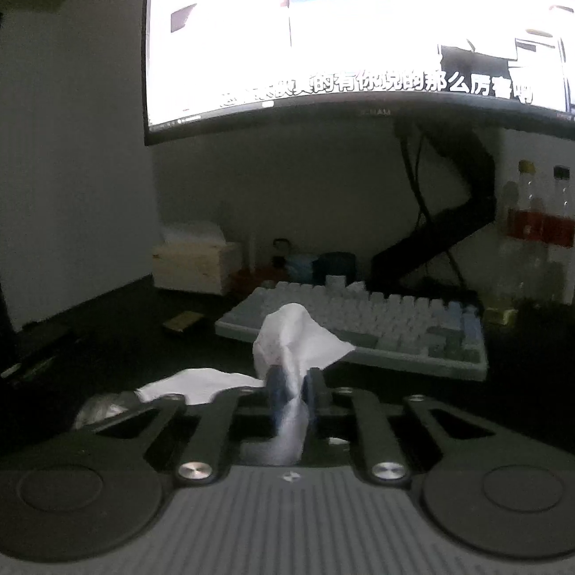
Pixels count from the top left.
Operator: Before the grasp: does the tissue box at <197, 261> fit within a 29 centimeters grip aperture? Write 1 for yes and 0 for no.
Robot: 1
Operator: Seen from the camera, which is farther off, the dark desk at <117, 336> or the tissue box at <197, 261>?
Robot: the tissue box
Operator: I want the one farther from the camera, the pale keyboard at <383, 323> or the bright monitor at <383, 58>.
Robot: the pale keyboard
